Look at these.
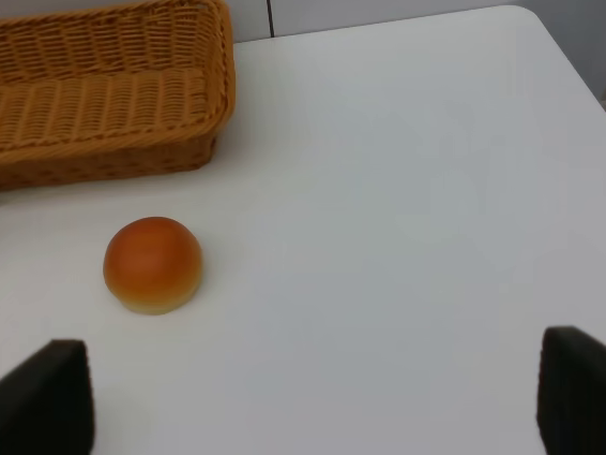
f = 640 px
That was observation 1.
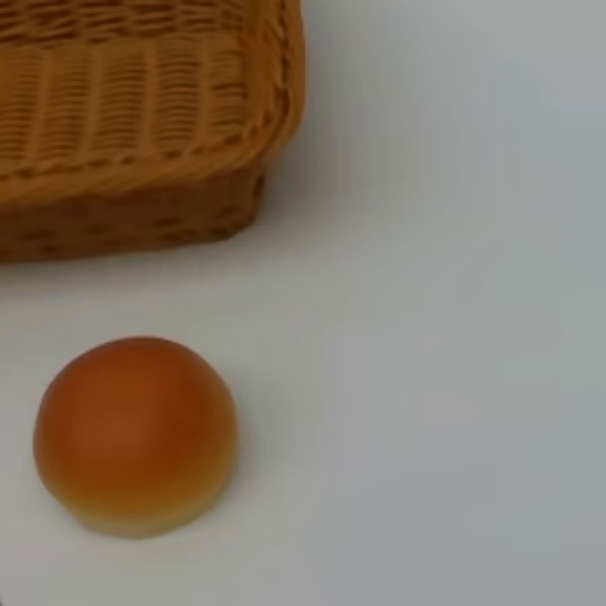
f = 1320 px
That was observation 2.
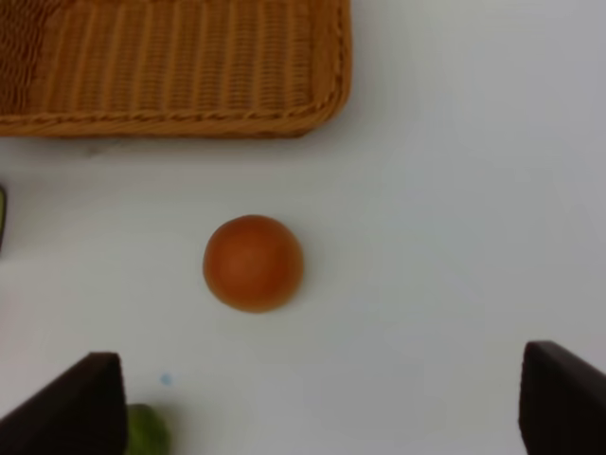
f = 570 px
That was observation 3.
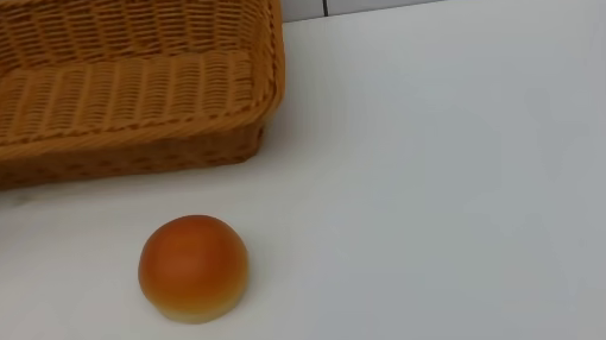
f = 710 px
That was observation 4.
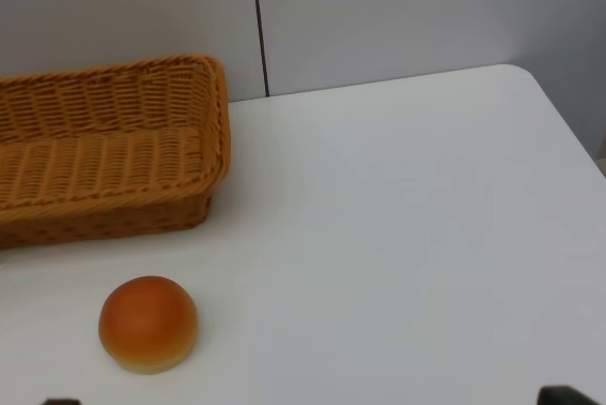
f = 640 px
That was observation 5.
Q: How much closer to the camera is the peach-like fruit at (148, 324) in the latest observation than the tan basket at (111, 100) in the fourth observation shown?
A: 17.0 centimetres
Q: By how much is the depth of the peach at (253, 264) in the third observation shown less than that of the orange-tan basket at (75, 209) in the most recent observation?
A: 12.0 centimetres
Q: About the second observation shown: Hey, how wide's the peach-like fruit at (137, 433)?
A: approx. 6.6 centimetres
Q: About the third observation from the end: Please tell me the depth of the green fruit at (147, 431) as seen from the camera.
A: approx. 34.4 centimetres
